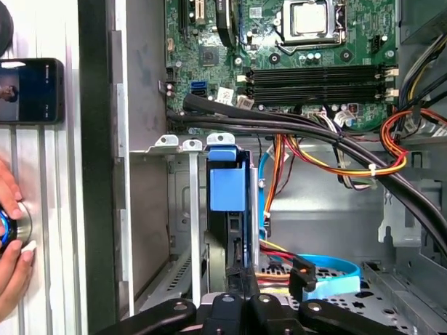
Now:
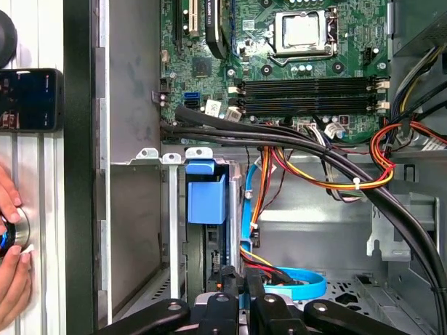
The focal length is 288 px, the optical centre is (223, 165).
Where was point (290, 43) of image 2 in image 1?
[298, 31]
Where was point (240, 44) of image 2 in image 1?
[247, 32]
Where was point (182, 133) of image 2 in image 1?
[192, 122]
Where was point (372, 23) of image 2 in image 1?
[380, 11]
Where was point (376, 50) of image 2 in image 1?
[384, 38]
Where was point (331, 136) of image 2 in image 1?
[341, 125]
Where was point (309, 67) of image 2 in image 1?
[318, 56]
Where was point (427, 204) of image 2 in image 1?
[434, 191]
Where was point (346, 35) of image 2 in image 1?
[354, 23]
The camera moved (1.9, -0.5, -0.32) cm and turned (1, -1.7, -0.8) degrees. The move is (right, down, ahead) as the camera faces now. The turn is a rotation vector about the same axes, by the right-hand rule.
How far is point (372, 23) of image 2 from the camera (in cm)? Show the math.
Match in image 1: (380, 11)
Lens distortion: small
Corrected for the turn = (380, 11) rotated by (-1, 1.7, 0.8) degrees = (392, 17)
Shift in x = 392 - 372 = 20 px
Pixels from centre = 392 - 223 = 169 px
Depth = (focal length * move right - pixels from centre * move ahead) / shift = (288 * 1.9 - 169 * (-0.32)) / 20 = (547.2 - (-54.08)) / 20 = 601.28 / 20 = 30.1 cm
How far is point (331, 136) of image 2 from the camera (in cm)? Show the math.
Match in image 1: (341, 125)
Lens distortion: small
Corrected for the turn = (341, 125) rotated by (-1, 1.7, 0.8) degrees = (351, 131)
Shift in x = 351 - 331 = 20 px
Pixels from centre = 351 - 223 = 128 px
Depth = (focal length * move right - pixels from centre * move ahead) / shift = (288 * 1.9 - 128 * (-0.32)) / 20 = (547.2 - (-40.96)) / 20 = 588.16 / 20 = 29.4 cm
